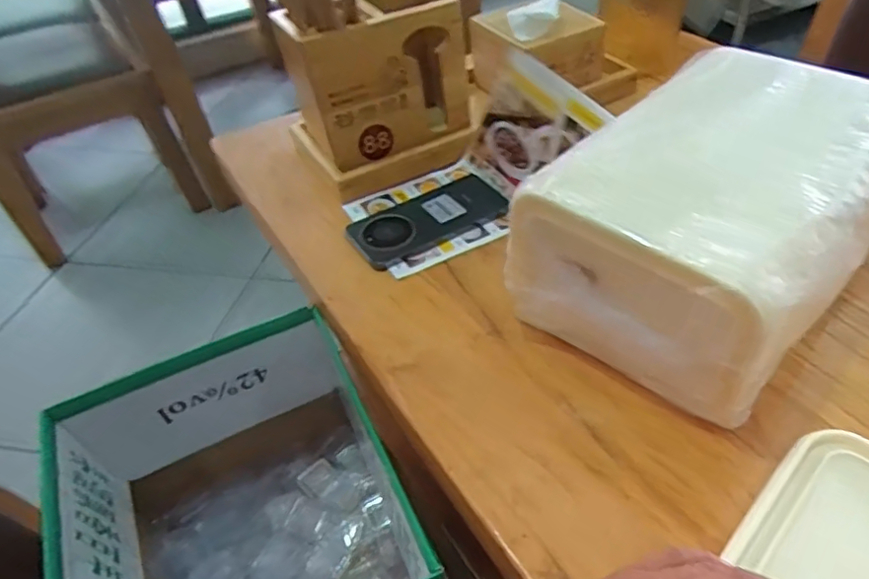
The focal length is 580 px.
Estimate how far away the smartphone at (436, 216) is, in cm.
58.7
